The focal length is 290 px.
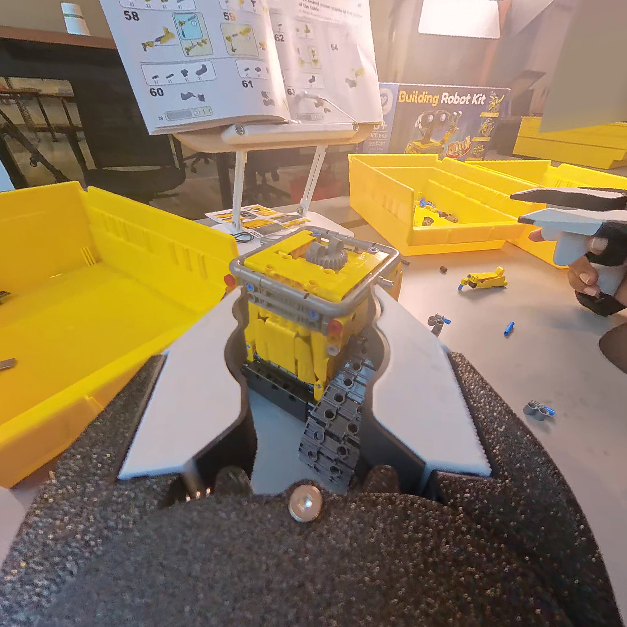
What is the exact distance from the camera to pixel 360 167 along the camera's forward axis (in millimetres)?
561

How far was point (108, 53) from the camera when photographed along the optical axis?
1.206 metres

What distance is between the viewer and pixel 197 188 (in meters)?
2.864

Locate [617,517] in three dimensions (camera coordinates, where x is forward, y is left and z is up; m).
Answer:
(0.178, -0.190, -0.128)

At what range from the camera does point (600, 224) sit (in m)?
0.272

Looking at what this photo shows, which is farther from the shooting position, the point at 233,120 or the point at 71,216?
the point at 71,216

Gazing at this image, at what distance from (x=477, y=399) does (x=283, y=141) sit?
1.347ft

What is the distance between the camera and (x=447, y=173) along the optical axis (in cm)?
62.0

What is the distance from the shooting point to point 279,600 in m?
0.041

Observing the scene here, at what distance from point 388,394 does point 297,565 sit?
44mm

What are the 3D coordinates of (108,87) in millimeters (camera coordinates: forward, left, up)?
(1592, 1100, 1210)

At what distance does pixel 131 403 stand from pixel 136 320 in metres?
0.276

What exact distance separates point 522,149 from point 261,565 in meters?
1.263

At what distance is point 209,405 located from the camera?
0.074 meters

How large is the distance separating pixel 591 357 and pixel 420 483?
34.6 cm

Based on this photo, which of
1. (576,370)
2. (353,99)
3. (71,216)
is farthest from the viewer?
(353,99)

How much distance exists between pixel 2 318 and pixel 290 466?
1.108 feet

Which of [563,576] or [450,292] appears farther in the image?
[450,292]

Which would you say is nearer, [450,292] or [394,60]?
[450,292]

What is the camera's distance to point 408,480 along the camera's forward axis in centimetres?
6.6

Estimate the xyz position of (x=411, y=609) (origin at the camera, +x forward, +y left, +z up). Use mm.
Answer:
(40, -14, -41)

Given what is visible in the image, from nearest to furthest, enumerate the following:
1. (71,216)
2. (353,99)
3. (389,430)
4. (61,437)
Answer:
(389,430), (61,437), (71,216), (353,99)

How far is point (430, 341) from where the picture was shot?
3.86 inches
